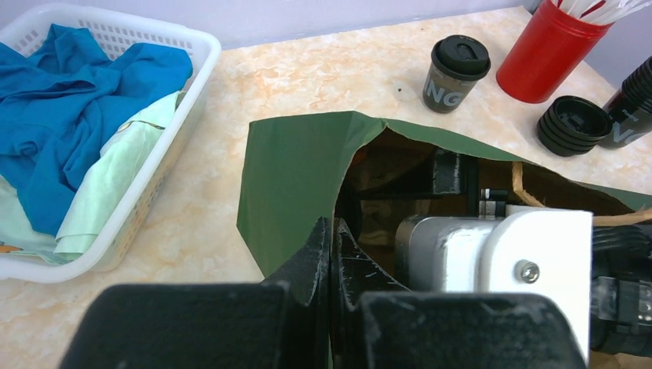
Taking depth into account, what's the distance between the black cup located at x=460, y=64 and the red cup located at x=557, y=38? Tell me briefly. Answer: 17.7 cm or so.
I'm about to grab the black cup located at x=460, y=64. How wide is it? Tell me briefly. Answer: 7.9 cm wide.
